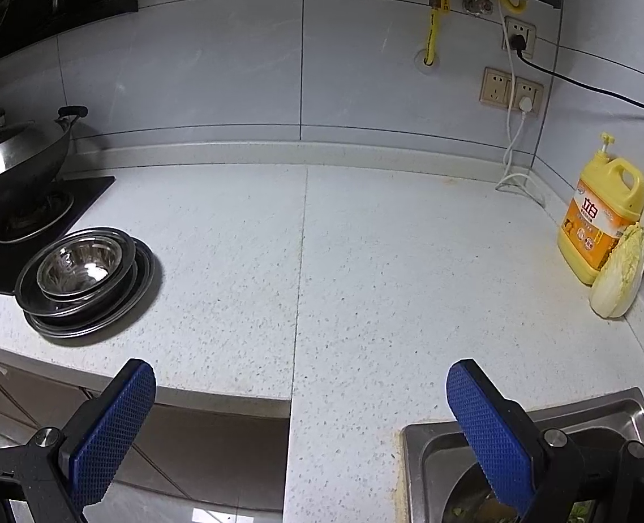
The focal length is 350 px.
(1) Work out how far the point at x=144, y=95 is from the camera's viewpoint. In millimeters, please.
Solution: roughly 621 mm
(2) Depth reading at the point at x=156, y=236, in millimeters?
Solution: roughly 495 mm
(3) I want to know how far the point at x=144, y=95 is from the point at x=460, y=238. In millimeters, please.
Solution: roughly 696 mm
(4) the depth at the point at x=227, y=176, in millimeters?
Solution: roughly 667 mm
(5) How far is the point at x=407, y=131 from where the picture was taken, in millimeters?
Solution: roughly 692 mm
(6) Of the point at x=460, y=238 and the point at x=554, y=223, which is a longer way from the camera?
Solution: the point at x=554, y=223
